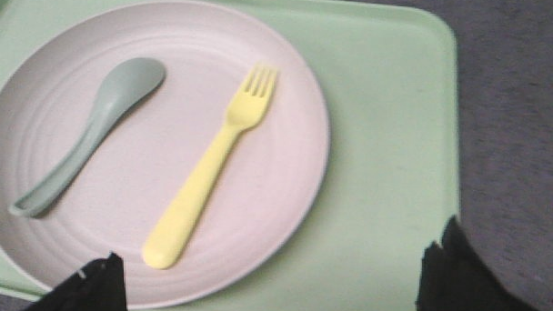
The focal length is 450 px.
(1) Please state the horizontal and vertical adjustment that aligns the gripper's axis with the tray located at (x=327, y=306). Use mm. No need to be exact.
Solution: 36 mm to the right and 96 mm down, roughly.
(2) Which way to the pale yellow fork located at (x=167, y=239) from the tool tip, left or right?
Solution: That's left.
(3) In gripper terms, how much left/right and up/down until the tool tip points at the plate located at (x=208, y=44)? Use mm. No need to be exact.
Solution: Roughly 43 mm to the left and 37 mm up.
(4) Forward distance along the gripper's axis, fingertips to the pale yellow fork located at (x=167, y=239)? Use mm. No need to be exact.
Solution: It's 138 mm.
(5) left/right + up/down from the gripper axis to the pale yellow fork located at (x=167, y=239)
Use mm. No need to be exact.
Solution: The in-plane displacement from the gripper axis to the pale yellow fork located at (x=167, y=239) amounts to 59 mm to the left and 66 mm down.
